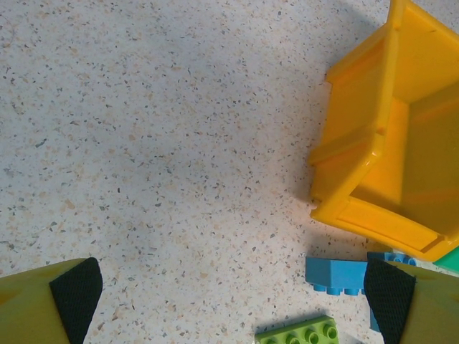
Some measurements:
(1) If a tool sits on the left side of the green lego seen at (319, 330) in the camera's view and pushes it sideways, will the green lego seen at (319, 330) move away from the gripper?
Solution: Yes
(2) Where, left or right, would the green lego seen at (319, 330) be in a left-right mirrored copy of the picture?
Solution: Left
